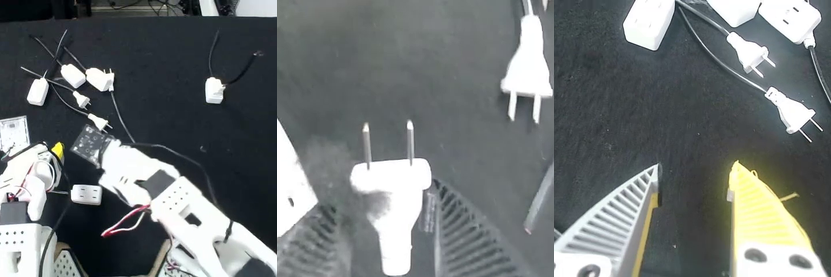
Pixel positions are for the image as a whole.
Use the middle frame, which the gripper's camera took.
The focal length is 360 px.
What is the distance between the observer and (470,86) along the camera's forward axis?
0.193 m

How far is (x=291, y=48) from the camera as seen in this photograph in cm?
17.6

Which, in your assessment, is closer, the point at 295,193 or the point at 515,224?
the point at 295,193

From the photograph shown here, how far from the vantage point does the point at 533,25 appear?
193mm

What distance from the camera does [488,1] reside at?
20.0 centimetres

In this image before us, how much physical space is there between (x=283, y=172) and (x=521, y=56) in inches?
5.16

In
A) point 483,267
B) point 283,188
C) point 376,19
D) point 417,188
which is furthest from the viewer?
point 376,19

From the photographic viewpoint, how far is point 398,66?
0.611ft

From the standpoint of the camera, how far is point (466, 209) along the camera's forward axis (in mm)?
109

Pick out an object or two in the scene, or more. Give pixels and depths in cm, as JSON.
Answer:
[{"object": "white two-prong plug", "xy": [389, 183], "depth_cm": 11.2}]

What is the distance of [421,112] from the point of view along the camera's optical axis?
7.31 inches

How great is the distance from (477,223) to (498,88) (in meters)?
0.110

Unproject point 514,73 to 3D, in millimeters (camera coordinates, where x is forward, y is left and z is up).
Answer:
(190, -51, 34)

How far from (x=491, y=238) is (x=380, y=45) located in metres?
0.122

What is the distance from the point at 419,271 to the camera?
0.175 meters

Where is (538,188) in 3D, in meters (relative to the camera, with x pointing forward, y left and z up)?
(0.193, -0.065, -0.026)
